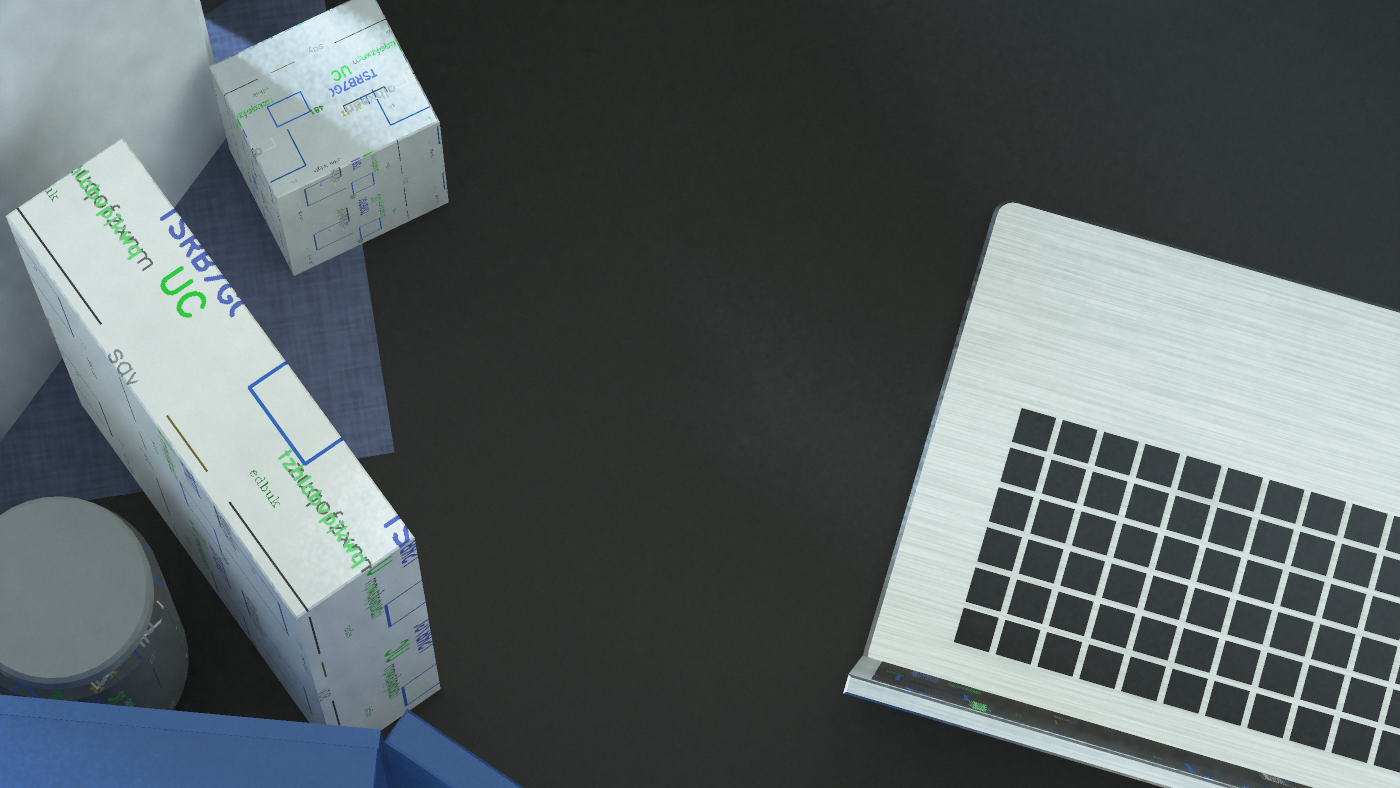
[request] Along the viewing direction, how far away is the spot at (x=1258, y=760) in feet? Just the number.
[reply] 6.8
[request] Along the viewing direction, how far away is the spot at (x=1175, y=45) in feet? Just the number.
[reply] 7.2
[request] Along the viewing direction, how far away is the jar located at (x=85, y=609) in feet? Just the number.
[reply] 6.4
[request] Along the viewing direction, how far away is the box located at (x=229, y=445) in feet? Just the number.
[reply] 6.0
